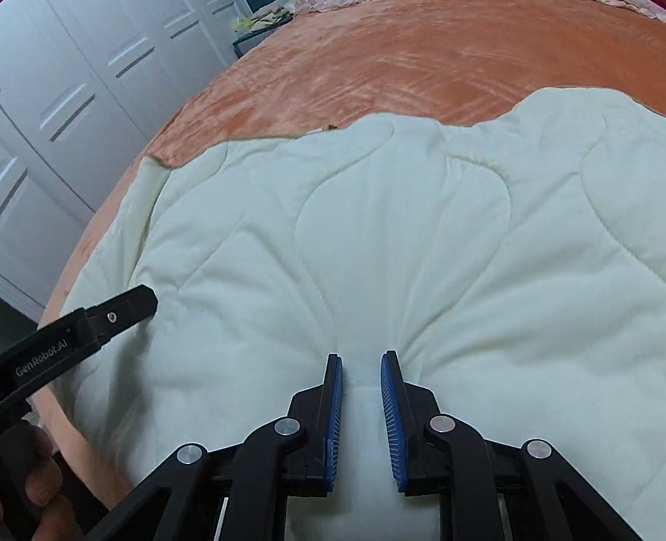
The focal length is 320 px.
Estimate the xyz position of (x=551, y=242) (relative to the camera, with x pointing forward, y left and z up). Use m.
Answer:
(0.104, -0.085, 0.012)

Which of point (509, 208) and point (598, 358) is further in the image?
point (509, 208)

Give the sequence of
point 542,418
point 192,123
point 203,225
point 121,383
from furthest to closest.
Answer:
point 192,123 → point 203,225 → point 121,383 → point 542,418

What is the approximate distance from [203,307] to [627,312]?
183 mm

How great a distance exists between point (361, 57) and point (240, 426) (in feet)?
1.705

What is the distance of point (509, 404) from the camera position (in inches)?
3.37

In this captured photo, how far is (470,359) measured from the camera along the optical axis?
10.1 cm

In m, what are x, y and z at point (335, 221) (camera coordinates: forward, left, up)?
(0.151, -0.001, 0.023)

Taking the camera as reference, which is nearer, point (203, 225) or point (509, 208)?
point (509, 208)

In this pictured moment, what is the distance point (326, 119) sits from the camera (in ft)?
1.062

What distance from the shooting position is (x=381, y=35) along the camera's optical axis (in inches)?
19.17

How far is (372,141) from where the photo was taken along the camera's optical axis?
0.584 feet

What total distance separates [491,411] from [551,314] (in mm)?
40

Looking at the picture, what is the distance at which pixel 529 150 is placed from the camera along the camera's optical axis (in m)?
0.134

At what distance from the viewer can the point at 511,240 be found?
113 mm

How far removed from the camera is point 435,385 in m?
0.102

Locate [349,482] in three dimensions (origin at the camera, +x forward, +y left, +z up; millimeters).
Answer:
(87, -4, -68)

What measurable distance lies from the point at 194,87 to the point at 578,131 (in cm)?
169.3

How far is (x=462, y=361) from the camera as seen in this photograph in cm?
10.2

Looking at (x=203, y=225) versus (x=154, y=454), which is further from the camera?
(x=203, y=225)

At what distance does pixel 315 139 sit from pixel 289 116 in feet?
0.644

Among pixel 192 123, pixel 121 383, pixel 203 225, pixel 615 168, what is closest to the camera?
pixel 615 168

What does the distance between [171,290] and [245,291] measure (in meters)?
0.055
